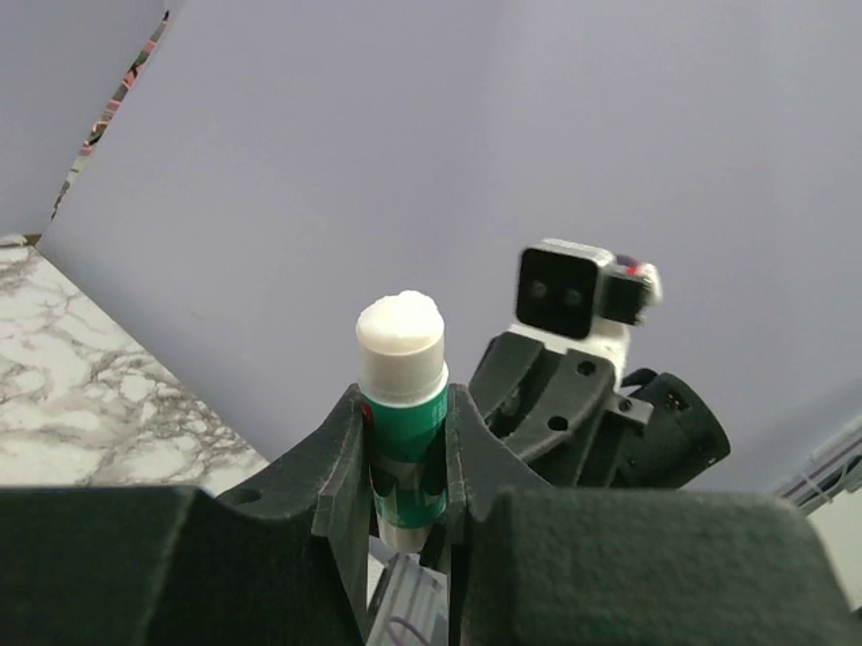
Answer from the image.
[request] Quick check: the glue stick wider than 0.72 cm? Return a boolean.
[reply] True
